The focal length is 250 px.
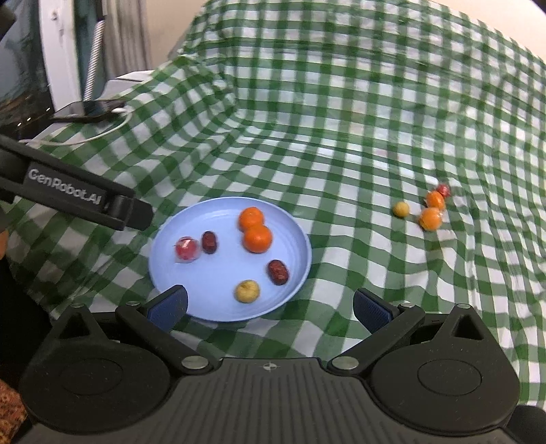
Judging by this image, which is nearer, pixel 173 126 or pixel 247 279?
pixel 247 279

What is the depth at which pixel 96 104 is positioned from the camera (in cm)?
33.6

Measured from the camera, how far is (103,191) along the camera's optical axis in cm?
10.2

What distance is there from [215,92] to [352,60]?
1.133 ft

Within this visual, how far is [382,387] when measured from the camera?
0.045m

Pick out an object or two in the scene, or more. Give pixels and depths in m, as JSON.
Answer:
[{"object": "small yellow fruit", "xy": [401, 209], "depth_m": 0.386}, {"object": "light blue plate", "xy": [218, 301], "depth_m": 0.279}, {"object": "wrapped red fruit", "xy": [187, 248], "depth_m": 0.305}, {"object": "black phone", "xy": [89, 111], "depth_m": 0.313}, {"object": "small red fruit", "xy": [444, 190], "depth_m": 0.414}]

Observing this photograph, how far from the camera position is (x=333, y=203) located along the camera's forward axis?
409 mm

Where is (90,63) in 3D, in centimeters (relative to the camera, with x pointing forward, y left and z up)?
(51.0, 55.0, 50.5)

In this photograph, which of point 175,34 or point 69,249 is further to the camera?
point 175,34

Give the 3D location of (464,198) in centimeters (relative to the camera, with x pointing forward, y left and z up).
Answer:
(41.3, -40.2, 6.1)

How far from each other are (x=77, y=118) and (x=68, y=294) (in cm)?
27.5

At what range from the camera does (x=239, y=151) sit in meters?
0.519

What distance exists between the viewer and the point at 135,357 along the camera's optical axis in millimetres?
53

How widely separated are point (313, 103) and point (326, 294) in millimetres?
492

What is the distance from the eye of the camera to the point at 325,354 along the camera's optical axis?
0.768 ft

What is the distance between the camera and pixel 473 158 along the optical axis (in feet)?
1.535

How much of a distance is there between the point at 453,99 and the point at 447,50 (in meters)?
0.136

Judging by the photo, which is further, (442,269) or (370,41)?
(370,41)
